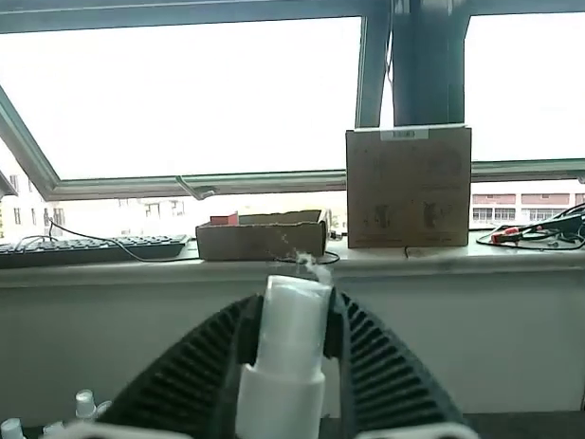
Q: In this picture, how far from the camera is point 365,55?
A: around 82.4 centimeters
Q: For this image, determine the depth of point 259,62.
A: around 85.9 centimeters
Q: What's the distance to point 175,9 from the camera position?
A: around 79.2 centimeters
Q: Of point 561,415 and point 479,25, which sits deeper in the scene?
A: point 479,25
Q: What's the as-the-crow-flies distance from point 175,9 to point 259,62?
A: around 17.5 centimeters
Q: Is the gap between the camera and point 393,241 smaller than 26 centimeters?
A: no
Q: Checking: how far is point 393,241 from point 479,25?
A: around 45.1 centimeters
